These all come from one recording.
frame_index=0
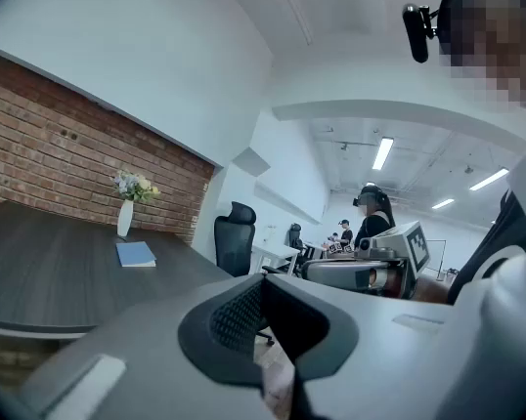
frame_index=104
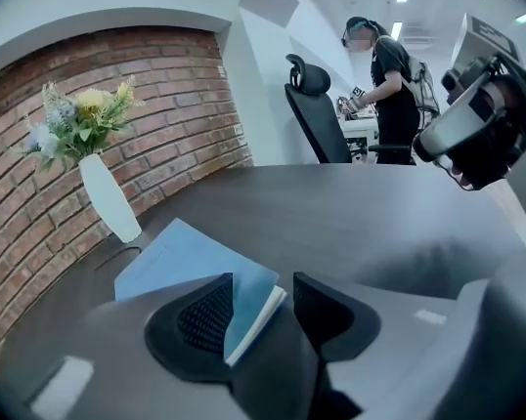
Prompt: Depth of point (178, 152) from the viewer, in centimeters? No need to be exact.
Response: 48cm

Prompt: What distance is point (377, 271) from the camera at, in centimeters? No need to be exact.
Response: 11cm

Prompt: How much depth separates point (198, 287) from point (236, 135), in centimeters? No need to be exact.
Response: 60cm

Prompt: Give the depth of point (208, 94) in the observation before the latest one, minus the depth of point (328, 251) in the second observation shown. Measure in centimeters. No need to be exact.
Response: 77cm

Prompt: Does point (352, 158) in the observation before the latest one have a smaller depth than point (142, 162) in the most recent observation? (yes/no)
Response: no

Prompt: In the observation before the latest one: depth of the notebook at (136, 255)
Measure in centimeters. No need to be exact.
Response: 53cm

